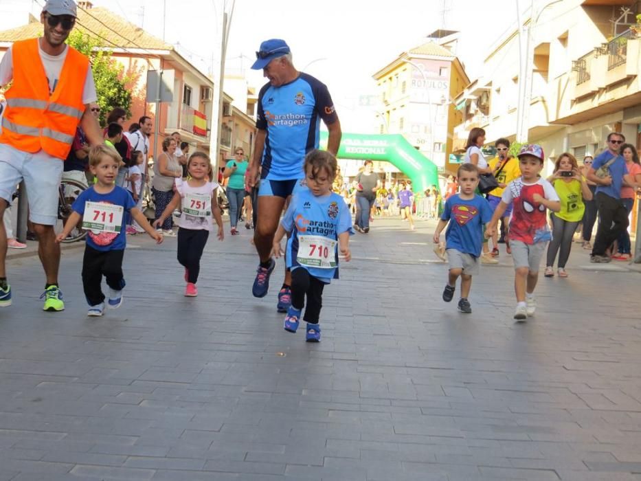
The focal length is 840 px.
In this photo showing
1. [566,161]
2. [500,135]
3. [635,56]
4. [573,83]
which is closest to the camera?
[566,161]

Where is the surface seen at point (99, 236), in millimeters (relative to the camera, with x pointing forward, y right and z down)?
(6258, -1650, -28)

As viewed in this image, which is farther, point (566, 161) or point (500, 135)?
point (500, 135)

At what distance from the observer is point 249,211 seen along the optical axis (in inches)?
763

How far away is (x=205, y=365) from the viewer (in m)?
4.89

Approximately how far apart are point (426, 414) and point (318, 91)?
3361mm

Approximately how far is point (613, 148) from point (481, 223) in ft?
21.1

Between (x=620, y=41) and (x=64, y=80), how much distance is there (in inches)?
809

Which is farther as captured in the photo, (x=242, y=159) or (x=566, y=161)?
(x=242, y=159)

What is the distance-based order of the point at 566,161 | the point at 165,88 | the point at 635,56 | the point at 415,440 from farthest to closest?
1. the point at 635,56
2. the point at 165,88
3. the point at 566,161
4. the point at 415,440

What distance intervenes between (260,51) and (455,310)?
9.77 feet

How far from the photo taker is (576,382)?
495 cm

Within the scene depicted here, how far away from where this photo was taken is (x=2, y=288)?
631cm

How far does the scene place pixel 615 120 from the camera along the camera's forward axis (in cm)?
2616

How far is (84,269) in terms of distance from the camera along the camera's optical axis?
6219mm

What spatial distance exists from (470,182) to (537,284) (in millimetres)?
2889

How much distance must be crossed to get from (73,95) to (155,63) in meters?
39.5

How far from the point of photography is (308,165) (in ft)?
19.1

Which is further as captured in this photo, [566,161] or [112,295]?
[566,161]

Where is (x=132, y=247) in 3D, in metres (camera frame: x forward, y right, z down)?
(12.20, -2.74, 0.10)

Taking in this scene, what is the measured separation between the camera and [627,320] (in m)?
7.51

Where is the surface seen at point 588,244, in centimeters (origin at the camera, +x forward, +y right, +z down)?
(1756, 563, 9)

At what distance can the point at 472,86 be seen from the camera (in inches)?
2077
